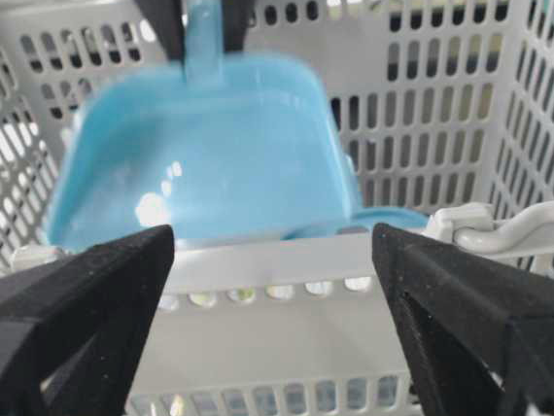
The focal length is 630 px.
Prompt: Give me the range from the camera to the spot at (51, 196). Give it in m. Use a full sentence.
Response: In this image, the depth of the spot at (51, 196) is roughly 0.472 m.

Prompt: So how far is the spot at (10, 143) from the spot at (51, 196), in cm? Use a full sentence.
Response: distance from the spot at (10, 143) to the spot at (51, 196) is roughly 5.7 cm

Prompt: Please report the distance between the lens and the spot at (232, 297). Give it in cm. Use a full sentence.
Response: From the lens, the spot at (232, 297) is about 24.4 cm away.

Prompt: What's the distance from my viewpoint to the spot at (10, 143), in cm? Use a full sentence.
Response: Along the camera's viewing axis, the spot at (10, 143) is 42.9 cm out.

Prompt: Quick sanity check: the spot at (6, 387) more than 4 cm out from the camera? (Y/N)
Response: Y

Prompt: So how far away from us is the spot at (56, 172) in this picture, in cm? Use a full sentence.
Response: In camera coordinates, the spot at (56, 172) has a depth of 48.7 cm.

